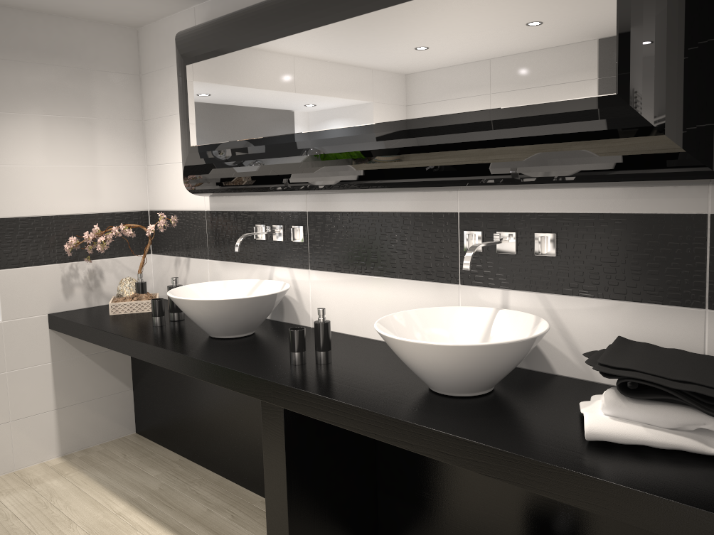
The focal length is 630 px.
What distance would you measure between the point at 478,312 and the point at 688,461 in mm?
913

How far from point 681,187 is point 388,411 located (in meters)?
1.08

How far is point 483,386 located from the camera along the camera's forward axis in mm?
1946

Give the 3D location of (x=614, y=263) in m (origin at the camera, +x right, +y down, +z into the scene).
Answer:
(0.81, -0.01, 1.99)

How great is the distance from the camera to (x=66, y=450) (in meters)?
3.73

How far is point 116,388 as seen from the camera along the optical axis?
155 inches

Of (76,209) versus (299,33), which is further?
(76,209)

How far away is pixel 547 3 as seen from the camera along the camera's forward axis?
1.77m

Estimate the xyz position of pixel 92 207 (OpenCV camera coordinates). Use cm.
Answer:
(-157, -36, 373)

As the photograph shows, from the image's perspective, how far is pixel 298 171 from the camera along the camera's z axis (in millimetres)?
2649

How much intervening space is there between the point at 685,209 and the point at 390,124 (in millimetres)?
993

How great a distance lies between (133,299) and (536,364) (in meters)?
2.33

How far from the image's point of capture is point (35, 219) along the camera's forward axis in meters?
3.51

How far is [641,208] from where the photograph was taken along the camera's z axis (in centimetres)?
192

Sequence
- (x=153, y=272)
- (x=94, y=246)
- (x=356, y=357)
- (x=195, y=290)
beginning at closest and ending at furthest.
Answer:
(x=356, y=357), (x=195, y=290), (x=94, y=246), (x=153, y=272)

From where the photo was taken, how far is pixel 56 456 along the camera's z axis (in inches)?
145

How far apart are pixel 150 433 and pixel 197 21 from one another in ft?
8.03

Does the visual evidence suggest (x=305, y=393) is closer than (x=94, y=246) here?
Yes

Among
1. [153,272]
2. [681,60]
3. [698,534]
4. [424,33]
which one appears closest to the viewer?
[698,534]

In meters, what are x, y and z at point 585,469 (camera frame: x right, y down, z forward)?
(0.53, 0.46, 1.46)

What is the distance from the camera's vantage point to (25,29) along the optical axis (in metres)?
3.40

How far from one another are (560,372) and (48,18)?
3.26 metres

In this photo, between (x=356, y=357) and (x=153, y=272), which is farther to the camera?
(x=153, y=272)
